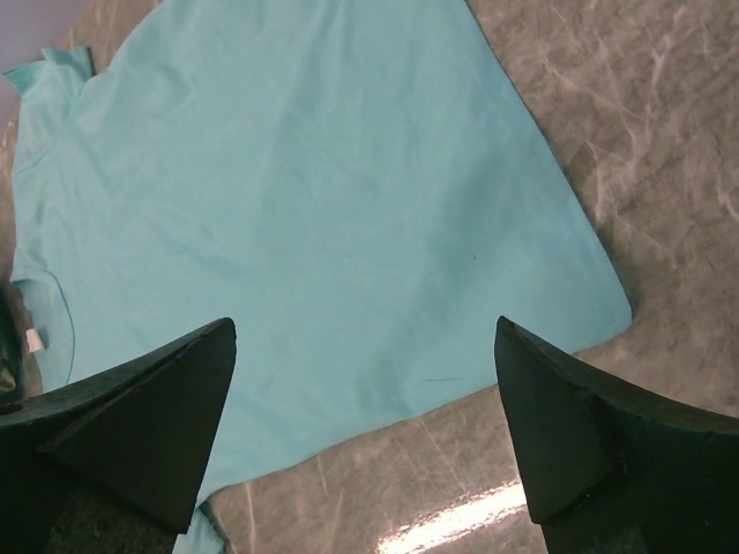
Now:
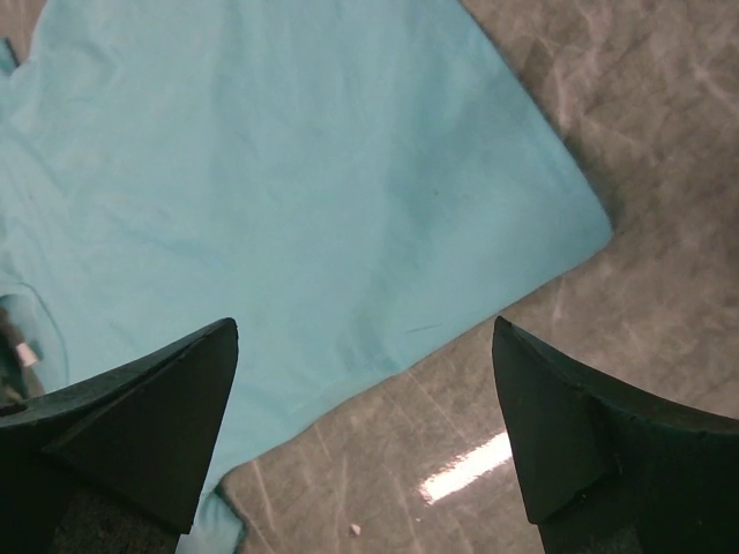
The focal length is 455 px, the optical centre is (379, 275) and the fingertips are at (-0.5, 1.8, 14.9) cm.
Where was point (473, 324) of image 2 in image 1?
[491, 384]
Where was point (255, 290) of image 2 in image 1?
[283, 316]
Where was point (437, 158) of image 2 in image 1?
[480, 228]
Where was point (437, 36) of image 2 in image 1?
[497, 124]
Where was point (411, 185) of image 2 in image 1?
[453, 247]
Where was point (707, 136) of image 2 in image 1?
[724, 252]
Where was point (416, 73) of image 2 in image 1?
[473, 151]
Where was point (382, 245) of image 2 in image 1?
[416, 296]
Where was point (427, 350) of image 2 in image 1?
[443, 400]
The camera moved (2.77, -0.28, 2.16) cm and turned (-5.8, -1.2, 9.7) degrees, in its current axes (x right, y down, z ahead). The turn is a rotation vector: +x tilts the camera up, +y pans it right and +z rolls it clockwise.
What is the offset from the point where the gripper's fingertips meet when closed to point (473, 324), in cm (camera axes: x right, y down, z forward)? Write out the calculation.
In image 1: (491, 384)
Lens distortion: small
With the camera's turn undone = (491, 384) rotated by (5.8, 1.2, -9.7) degrees = (512, 316)
Disparity in x = 512 - 473 = 39 px
Pixels from centre = 512 - 379 = 133 px
Depth = (focal length * move right - pixels from centre * move ahead) / disparity = (455 * 2.77 - 133 * 2.16) / 39 = (1260.35 - 287.28) / 39 = 973.07 / 39 = 25.0 cm
Right of the camera = (x - centre x) * depth / focal length = (473 - 379) * 25.0 / 455 = 5.2 cm
Down from the camera = (y - centre y) * depth / focal length = (324 - 275) * 25.0 / 455 = 2.7 cm
From the fingertips = (right, down, depth) - fingertips = (5.2, 2.7, 25.0) - (-0.5, 1.8, 14.9) = (5.7, 0.9, 10.1) cm
Between the fingers? no
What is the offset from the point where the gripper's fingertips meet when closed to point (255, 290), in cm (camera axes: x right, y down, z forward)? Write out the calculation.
In image 1: (283, 316)
Lens distortion: small
With the camera's turn undone = (283, 316) rotated by (5.8, 1.2, -9.7) degrees = (298, 285)
Disparity in x = 298 - 255 = 43 px
Pixels from centre = 298 - 379 = -81 px
Depth = (focal length * move right - pixels from centre * move ahead) / disparity = (455 * 2.77 - (-81) * 2.16) / 43 = (1260.35 - (-174.96)) / 43 = 1435.31 / 43 = 33.4 cm
Right of the camera = (x - centre x) * depth / focal length = (255 - 379) * 33.4 / 455 = -9.1 cm
Down from the camera = (y - centre y) * depth / focal length = (290 - 275) * 33.4 / 455 = 1.1 cm
From the fingertips = (right, down, depth) - fingertips = (-9.1, 1.1, 33.4) - (-0.5, 1.8, 14.9) = (-8.6, -0.7, 18.5) cm
Between the fingers? no
